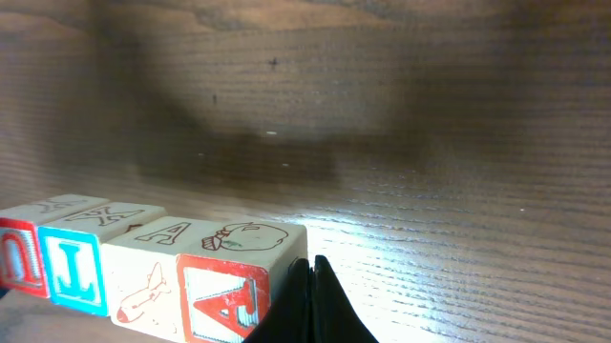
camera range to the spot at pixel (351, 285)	151 mm.
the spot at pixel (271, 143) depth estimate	158 mm.
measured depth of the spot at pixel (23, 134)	212 mm.
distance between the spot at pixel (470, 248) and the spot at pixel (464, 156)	40 mm.
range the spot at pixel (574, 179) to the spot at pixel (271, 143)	130 mm.
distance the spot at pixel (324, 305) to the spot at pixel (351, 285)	93 mm.
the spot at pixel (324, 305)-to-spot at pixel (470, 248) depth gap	70 mm.
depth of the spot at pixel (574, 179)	122 mm.
